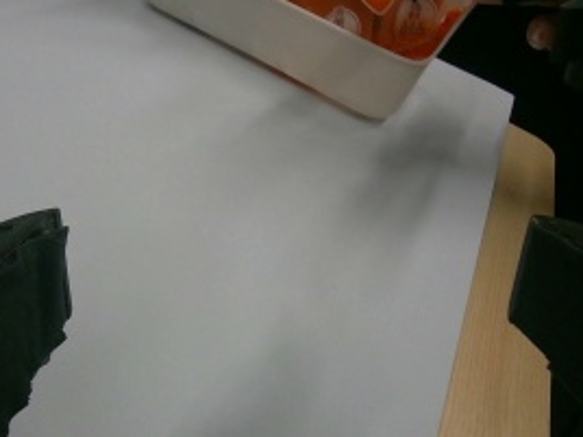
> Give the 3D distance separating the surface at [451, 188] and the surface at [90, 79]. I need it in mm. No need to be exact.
233mm.
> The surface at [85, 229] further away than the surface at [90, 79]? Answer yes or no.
No.
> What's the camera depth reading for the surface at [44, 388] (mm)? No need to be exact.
138mm.
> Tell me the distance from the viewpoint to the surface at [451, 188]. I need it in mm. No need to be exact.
316mm.
